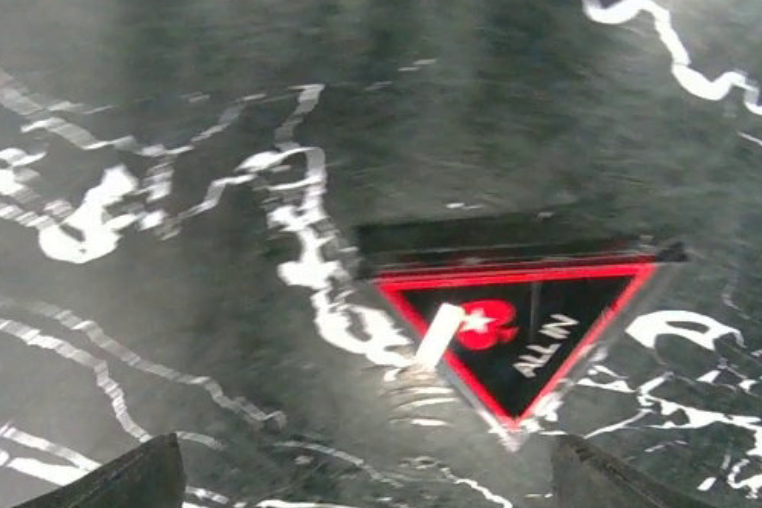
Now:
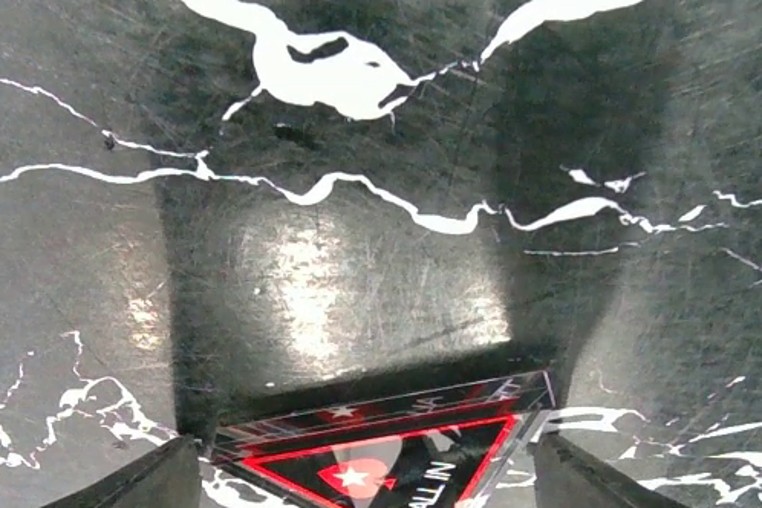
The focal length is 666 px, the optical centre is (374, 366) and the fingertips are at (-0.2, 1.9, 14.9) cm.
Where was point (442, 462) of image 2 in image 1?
[565, 316]
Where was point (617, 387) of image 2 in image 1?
[736, 301]
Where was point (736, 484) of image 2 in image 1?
out of view
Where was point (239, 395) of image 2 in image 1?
[418, 211]
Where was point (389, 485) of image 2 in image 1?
[506, 337]
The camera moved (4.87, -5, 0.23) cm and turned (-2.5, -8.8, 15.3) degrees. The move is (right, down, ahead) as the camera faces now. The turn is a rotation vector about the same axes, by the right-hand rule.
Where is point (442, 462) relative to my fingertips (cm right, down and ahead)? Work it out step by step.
In image 1: (565, 316)
Lens distortion: small
With the camera's turn undone = (565, 316) rotated by (2.5, 8.8, -15.3) degrees = (656, 217)
Parallax in y = 217 - 462 = -245 px
Pixels from centre = 217 - 366 = -149 px
Depth = (focal length · move down - pixels from centre · move ahead) / parallax = (666 · (-5) - (-149) · 0.23) / (-245) = (-3330 - (-34.27)) / (-245) = -3295.73 / (-245) = 13.5 cm
Right of the camera = (x - centre x) · depth / focal length = (442 - 374) · 13.5 / 666 = 1.4 cm
Down from the camera = (y - centre y) · depth / focal length = (462 - 366) · 13.5 / 666 = 1.9 cm
Offset = (right, down, depth) - fingertips = (1.4, 1.9, 13.5) - (-0.2, 1.9, 14.9) = (1.6, 0.0, -1.4) cm
Between the fingers? maybe
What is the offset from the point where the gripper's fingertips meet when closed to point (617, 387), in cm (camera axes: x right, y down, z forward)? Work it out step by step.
In image 1: (736, 301)
Lens distortion: small
With the camera's turn undone = (736, 301) rotated by (2.5, 8.8, -15.3) degrees = (846, 145)
Parallax in y = 145 - 387 = -242 px
Pixels from centre = 145 - 366 = -221 px
Depth = (focal length · move down - pixels from centre · move ahead) / parallax = (666 · (-5) - (-221) · 0.23) / (-242) = (-3330 - (-50.83)) / (-242) = -3279.17 / (-242) = 13.6 cm
Right of the camera = (x - centre x) · depth / focal length = (617 - 374) · 13.6 / 666 = 5.0 cm
Down from the camera = (y - centre y) · depth / focal length = (387 - 366) · 13.6 / 666 = 0.4 cm
Offset = (right, down, depth) - fingertips = (5.0, 0.4, 13.6) - (-0.2, 1.9, 14.9) = (5.2, -1.5, -1.3) cm
Between the fingers? no
